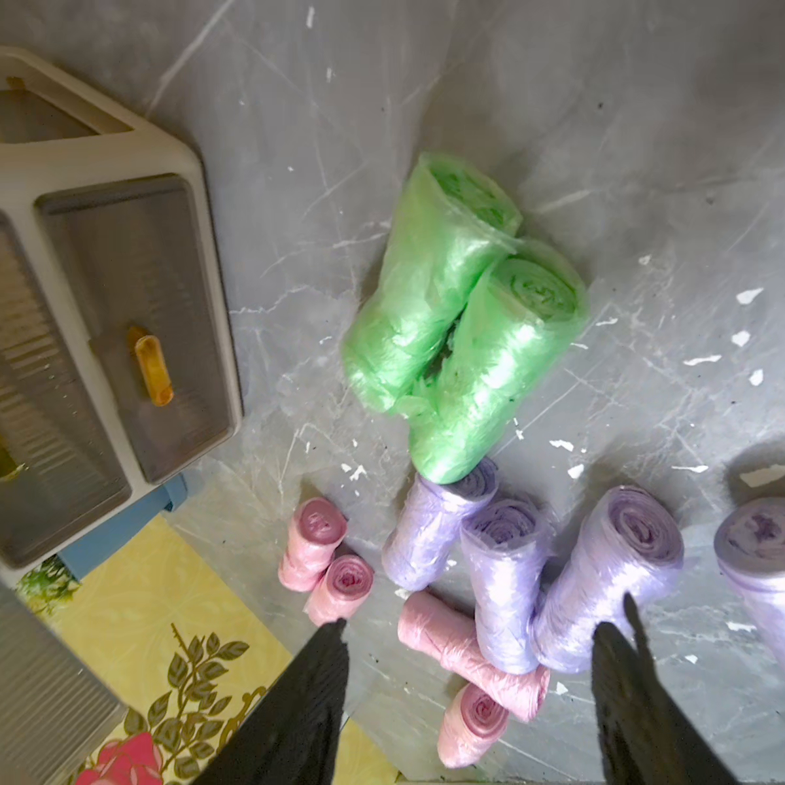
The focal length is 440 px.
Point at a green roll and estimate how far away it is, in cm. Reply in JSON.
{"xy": [454, 224], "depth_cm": 13.5}
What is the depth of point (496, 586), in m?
0.213
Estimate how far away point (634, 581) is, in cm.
16.4
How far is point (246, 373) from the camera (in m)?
0.327
